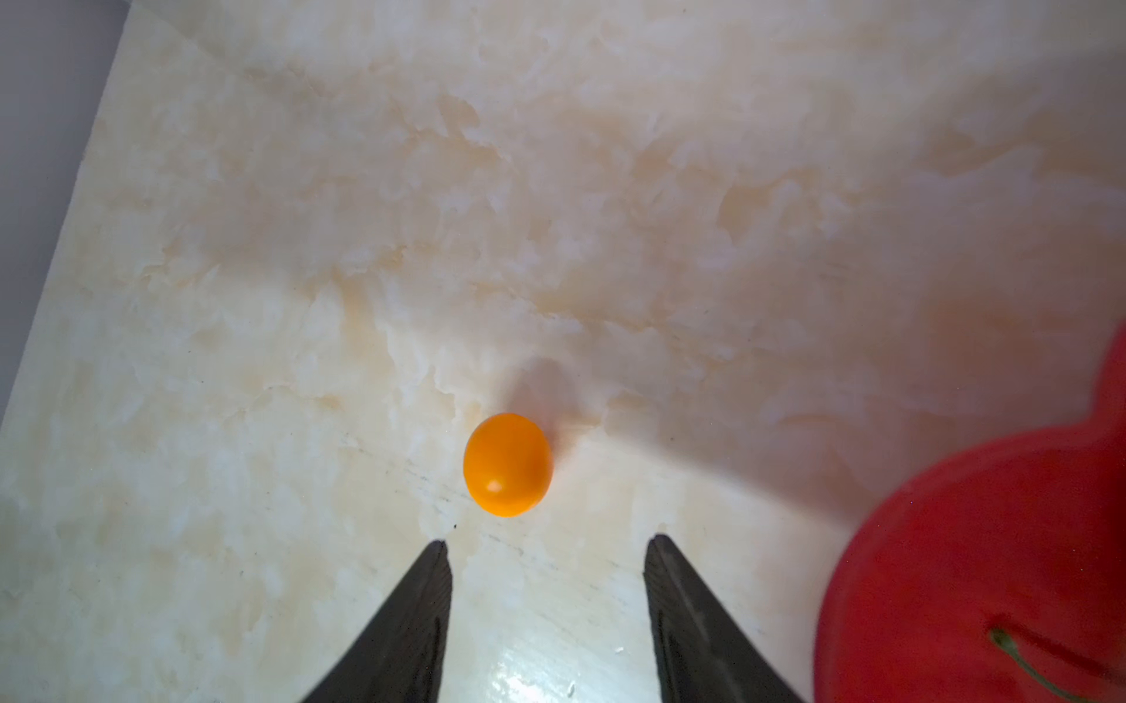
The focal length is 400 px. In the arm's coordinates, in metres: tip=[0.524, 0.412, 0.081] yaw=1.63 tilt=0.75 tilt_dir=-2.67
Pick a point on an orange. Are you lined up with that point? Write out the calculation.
Orange: at (506, 450)
Spot straight below the gripper: (598, 512)
Gap right in the image ≈ -0.024 m
Gap up in the image ≈ 0.021 m
Image right, in the arm's axes = (cos(yaw), sin(yaw)) = (cos(1.63), sin(1.63)) = (-0.059, 0.998)
Image up, in the arm's axes = (-sin(yaw), cos(yaw)) = (-0.998, -0.059)
Move = gap right × image right + gap up × image up = -0.024 × (-0.059, 0.998) + 0.021 × (-0.998, -0.059) = (-0.020, -0.025) m
New position = tip + move = (0.524, 0.412) + (-0.020, -0.025) = (0.504, 0.387) m
Length of the move = √((-0.020)² + (-0.025)²) = 0.032 m
Lined up (within 0.02 m)? 0.032 ≥ 0.02, so no
